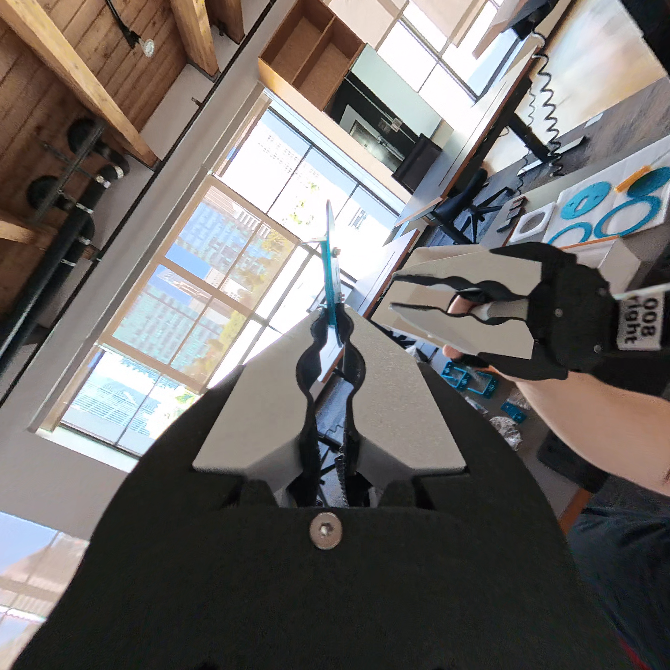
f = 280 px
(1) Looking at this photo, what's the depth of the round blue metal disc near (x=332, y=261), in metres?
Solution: about 0.12 meters
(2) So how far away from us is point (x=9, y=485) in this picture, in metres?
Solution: about 3.19 meters
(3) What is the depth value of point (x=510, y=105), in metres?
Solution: about 1.95 meters
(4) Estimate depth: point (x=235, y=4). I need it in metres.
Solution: about 2.79 meters
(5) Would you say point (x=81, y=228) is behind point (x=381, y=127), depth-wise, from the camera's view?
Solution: nope
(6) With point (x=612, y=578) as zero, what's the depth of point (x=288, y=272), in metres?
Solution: about 3.44 meters
